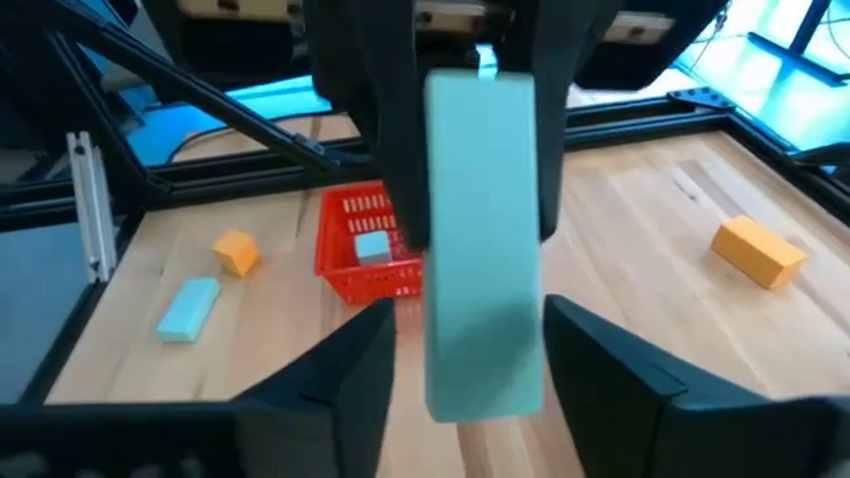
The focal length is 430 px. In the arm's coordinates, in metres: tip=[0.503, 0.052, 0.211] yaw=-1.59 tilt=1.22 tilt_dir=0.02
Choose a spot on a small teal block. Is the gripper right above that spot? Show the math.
Small teal block: at (181, 324)
Where the gripper would land: (474, 313)
Offset right in the image ≈ -0.244 m
Offset up in the image ≈ 0.157 m, ignoring height (the point only appears below the landing spot because of the viewpoint)
Image right, in the arm's axes = (cos(yaw), sin(yaw)) = (cos(-1.59), sin(-1.59)) = (-0.019, -1.000)
Image up, in the arm's axes = (-sin(yaw), cos(yaw)) = (1.000, -0.019)
Move = offset right * image right + offset up * image up = -0.244 * (-0.019, -1.000) + 0.157 * (1.000, -0.019) = (0.162, 0.241) m
Goal = tip + move = (0.503, 0.052) + (0.162, 0.241) = (0.665, 0.293) m
Length of the move = sqrt(0.162^2 + 0.241^2) = 0.290 m
Lined up (within 0.02 m)? 0.290 >= 0.02, so no
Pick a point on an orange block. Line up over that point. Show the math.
Orange block: at (760, 252)
Where the gripper would land: (474, 313)
Offset right in the image ≈ 0.257 m
Offset up in the image ≈ 0.204 m
Image right, in the arm's axes = (cos(yaw), sin(yaw)) = (cos(-1.59), sin(-1.59)) = (-0.019, -1.000)
Image up, in the arm's axes = (-sin(yaw), cos(yaw)) = (1.000, -0.019)
Move = offset right * image right + offset up * image up = 0.257 * (-0.019, -1.000) + 0.204 * (1.000, -0.019) = (0.199, -0.261) m
Goal = tip + move = (0.503, 0.052) + (0.199, -0.261) = (0.702, -0.209) m
Length of the move = sqrt(0.199^2 + (-0.261)^2) = 0.328 m
Lined up to begin with (within 0.02 m)? 0.328 >= 0.02, so no
